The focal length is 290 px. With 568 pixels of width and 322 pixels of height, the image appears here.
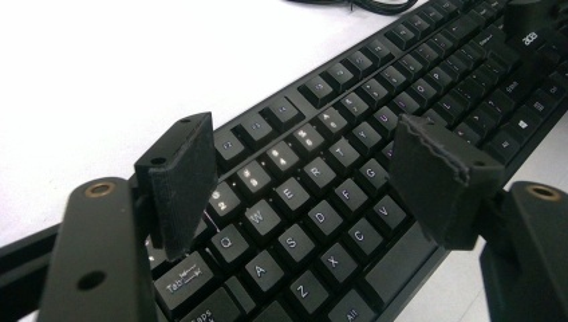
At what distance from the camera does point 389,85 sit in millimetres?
184

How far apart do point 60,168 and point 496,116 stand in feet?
0.855

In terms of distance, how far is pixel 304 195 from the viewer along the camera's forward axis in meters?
0.144

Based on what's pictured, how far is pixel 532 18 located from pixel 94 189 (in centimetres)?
22.2

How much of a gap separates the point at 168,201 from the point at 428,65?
0.191 m

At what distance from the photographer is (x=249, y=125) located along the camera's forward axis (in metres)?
0.158

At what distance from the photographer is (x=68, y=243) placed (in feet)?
0.191

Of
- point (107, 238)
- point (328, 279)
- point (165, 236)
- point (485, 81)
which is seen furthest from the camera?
point (485, 81)

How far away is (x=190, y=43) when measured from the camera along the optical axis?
0.685 feet

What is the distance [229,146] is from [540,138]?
19.9cm

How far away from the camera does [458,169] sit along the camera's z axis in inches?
2.96

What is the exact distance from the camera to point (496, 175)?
72 mm

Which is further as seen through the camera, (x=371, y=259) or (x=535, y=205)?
(x=371, y=259)

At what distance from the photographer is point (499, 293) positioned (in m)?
0.063

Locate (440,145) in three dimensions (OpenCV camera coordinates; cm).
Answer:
(4.5, -0.4, 8.3)

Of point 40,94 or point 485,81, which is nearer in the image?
point 40,94

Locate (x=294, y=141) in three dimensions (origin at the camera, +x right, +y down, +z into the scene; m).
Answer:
(0.005, -0.011, 0.158)

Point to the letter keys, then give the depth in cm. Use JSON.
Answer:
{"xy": [322, 219], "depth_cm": 14.0}
